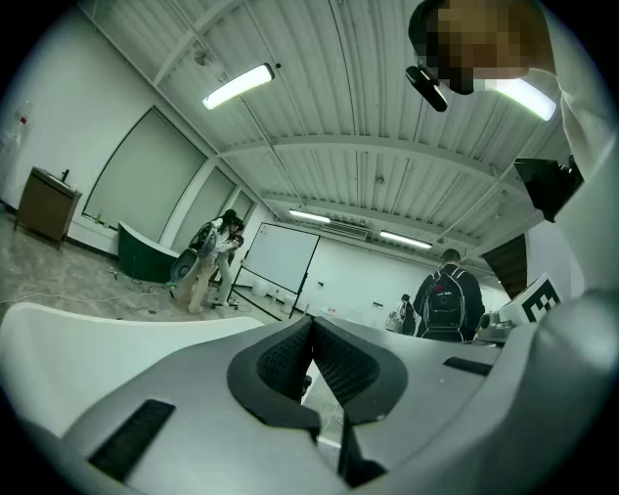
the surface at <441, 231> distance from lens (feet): 10.3
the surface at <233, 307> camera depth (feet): 10.3
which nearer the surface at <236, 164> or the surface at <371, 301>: surface at <236, 164>
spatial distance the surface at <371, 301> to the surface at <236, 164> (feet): 20.0
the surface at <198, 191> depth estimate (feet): 10.4
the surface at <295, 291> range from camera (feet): 8.3
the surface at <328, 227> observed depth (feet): 16.9
